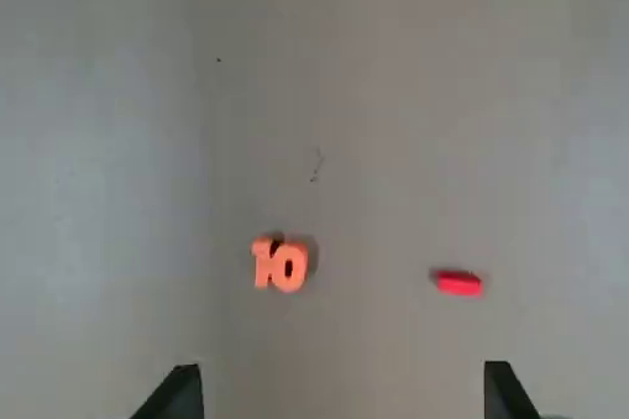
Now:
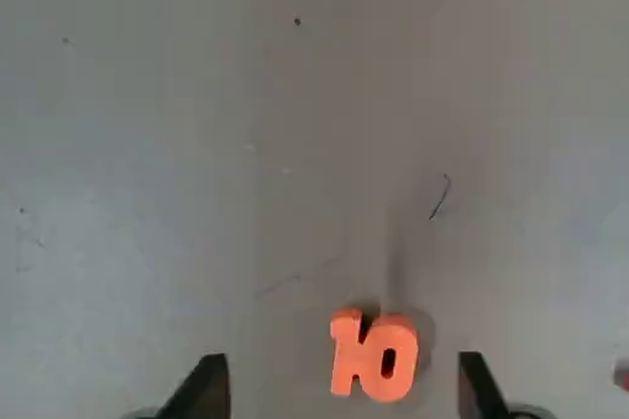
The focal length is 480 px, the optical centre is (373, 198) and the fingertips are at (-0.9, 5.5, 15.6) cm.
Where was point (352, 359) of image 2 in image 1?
[267, 267]
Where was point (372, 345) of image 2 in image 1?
[278, 259]
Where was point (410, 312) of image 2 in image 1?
[302, 237]
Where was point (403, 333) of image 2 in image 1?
[296, 251]
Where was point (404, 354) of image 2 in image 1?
[298, 263]
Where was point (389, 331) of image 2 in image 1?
[288, 250]
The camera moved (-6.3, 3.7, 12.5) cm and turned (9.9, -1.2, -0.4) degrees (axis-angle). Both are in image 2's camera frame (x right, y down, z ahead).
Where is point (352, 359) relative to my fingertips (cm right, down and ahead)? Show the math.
Same point in image 1: (267, 267)
Lens distortion: small
Without the rotation = (267, 267) rotated by (-9.9, 1.2, 0.4) degrees = (273, 353)
Disparity in x = 273 - 352 = -79 px
Pixels from centre = 273 - 373 = -100 px
Depth = (focal length · move right - pixels from centre · move ahead) / disparity = (480 · (-6.3) - (-100) · 12.5) / (-79) = (-3024 - (-1250)) / (-79) = -1774 / (-79) = 22.5 cm
Right of the camera = (x - centre x) · depth / focal length = (352 - 373) · 22.5 / 480 = -1.0 cm
Down from the camera = (y - centre y) · depth / focal length = (359 - 198) · 22.5 / 480 = 7.5 cm
Offset = (right, down, depth) - fingertips = (-1.0, 7.5, 22.5) - (-0.9, 5.5, 15.6) = (-0.1, 2.0, 6.9) cm
Between the fingers? no
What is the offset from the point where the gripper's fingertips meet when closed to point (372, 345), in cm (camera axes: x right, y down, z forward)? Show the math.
Same point in image 1: (278, 259)
Lens distortion: small
Without the rotation = (278, 259) rotated by (-9.9, 1.2, 0.4) degrees = (284, 345)
Disparity in x = 284 - 372 = -88 px
Pixels from centre = 284 - 373 = -89 px
Depth = (focal length · move right - pixels from centre · move ahead) / disparity = (480 · (-6.3) - (-89) · 12.5) / (-88) = (-3024 - (-1112.5)) / (-88) = -1911.5 / (-88) = 21.7 cm
Right of the camera = (x - centre x) · depth / focal length = (372 - 373) · 21.7 / 480 = 0.0 cm
Down from the camera = (y - centre y) · depth / focal length = (345 - 198) · 21.7 / 480 = 6.6 cm
Offset = (right, down, depth) - fingertips = (0.0, 6.6, 21.7) - (-0.9, 5.5, 15.6) = (0.9, 1.1, 6.1) cm
Between the fingers? no
